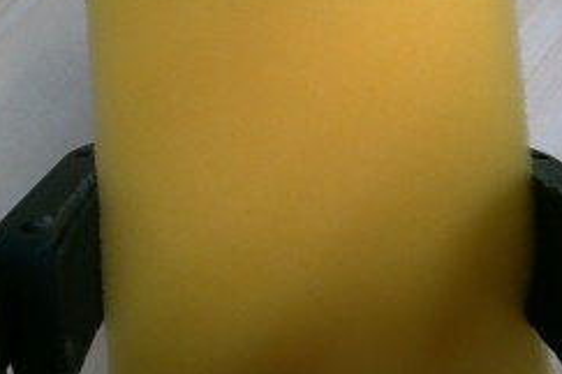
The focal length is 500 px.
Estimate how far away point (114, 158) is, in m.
0.08
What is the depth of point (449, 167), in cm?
7.9
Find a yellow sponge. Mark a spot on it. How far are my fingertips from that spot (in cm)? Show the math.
Where the fingertips would meet: pixel (302, 169), depth ≈ 11.4 cm
Yellow sponge: pixel (311, 165), depth ≈ 7.8 cm
Forward = object depth − fingertip depth = 7.8 − 11.4 = -3.6 cm
Right of the fingertips ≈ -0.2 cm
Down from the fingertips ≈ -0.3 cm
Distance = √(forward² + right² + down²) = √((-3.6)² + (-0.2)² + (-0.3)²) = 3.6 cm
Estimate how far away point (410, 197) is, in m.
0.08
